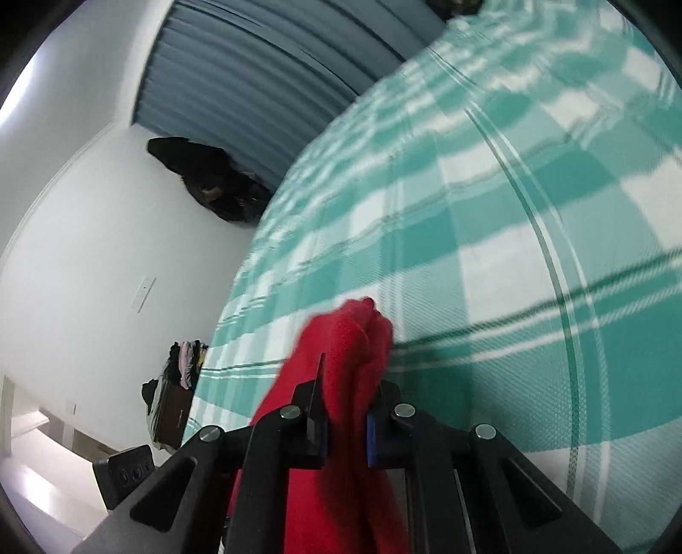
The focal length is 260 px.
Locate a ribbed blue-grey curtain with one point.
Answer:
(264, 72)

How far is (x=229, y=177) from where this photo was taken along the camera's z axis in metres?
2.031

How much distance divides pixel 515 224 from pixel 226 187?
2.360m

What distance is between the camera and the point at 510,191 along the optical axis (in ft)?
0.628

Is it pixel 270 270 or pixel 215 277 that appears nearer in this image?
pixel 270 270

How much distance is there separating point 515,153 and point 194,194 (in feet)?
8.322

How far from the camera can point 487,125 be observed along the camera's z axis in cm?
25.2

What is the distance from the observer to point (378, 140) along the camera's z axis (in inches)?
19.74

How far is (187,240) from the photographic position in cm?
198.2

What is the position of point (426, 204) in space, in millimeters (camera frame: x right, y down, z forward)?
(93, -101, 279)

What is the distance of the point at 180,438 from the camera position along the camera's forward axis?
1160mm

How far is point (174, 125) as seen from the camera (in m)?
1.798

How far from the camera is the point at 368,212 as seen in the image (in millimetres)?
371

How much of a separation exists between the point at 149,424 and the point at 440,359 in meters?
1.846

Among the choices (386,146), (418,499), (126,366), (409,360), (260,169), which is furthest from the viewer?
(260,169)

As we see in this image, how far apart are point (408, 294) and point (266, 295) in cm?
38.0

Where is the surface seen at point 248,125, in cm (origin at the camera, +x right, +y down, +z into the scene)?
(-84.8, -148.5, 186.3)

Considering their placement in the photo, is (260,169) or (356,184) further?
(260,169)
